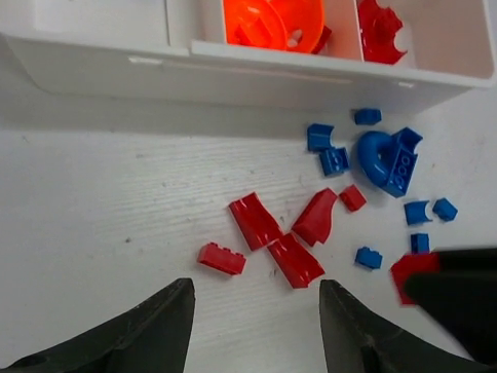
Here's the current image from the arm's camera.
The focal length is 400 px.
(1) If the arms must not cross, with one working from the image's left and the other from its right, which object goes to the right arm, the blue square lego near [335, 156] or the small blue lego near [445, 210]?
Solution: the small blue lego
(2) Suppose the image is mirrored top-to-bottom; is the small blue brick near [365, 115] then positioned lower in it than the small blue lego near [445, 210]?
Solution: yes
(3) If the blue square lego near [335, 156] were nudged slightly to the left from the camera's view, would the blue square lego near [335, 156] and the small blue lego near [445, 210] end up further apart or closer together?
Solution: further apart
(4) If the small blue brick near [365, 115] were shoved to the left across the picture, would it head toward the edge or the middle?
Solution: the middle
